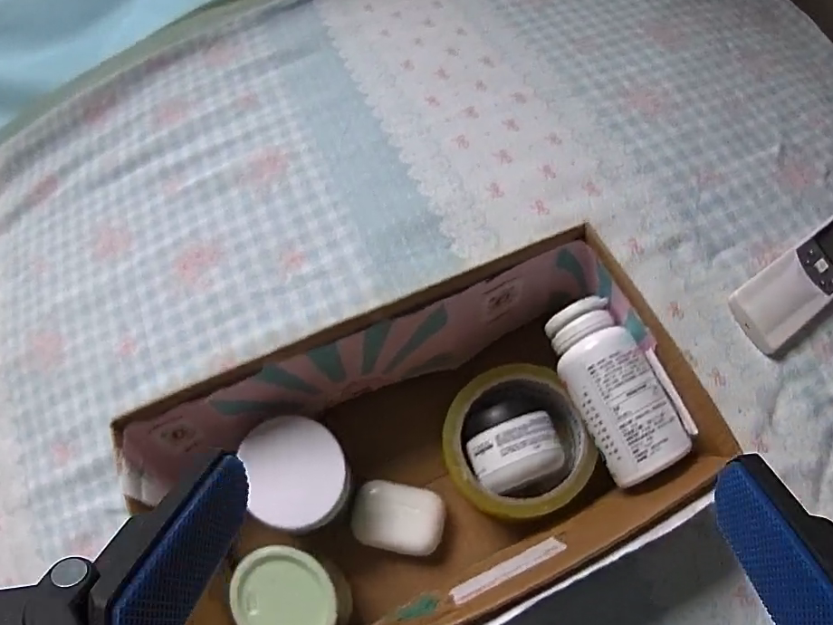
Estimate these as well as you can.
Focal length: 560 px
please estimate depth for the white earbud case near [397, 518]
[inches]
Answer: 13.5
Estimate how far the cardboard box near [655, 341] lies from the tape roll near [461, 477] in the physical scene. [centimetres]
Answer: 14.4
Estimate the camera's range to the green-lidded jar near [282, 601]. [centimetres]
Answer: 29.3
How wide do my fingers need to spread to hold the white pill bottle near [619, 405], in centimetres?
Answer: 5.3
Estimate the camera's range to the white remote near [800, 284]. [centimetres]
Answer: 41.8
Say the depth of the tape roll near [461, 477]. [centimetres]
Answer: 33.6
